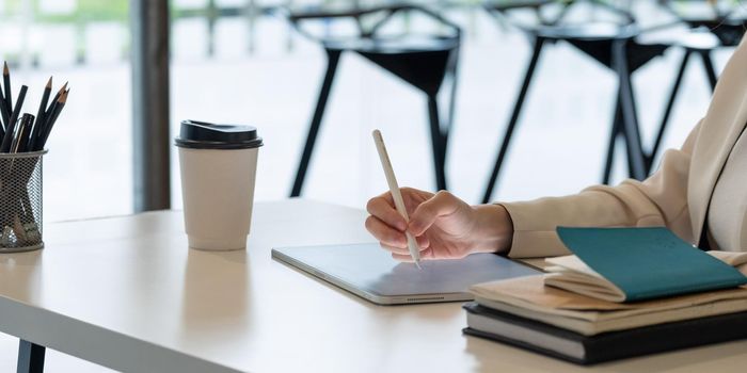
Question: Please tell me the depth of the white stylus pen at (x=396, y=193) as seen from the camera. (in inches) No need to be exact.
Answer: 79 in

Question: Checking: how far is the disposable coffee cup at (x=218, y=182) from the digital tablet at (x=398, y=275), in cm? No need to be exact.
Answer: 27 cm

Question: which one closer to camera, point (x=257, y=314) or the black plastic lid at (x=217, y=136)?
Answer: Point (x=257, y=314)

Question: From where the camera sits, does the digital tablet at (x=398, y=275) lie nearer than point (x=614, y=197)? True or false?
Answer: True

